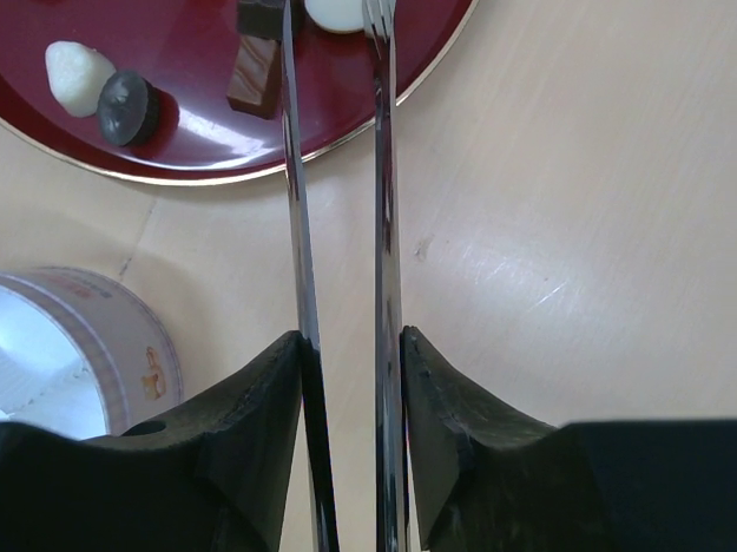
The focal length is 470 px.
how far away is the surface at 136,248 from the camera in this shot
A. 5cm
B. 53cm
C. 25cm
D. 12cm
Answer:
C
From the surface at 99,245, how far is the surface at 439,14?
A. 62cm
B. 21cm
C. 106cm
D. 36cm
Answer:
B
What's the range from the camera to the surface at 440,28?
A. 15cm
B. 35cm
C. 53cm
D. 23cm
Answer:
D
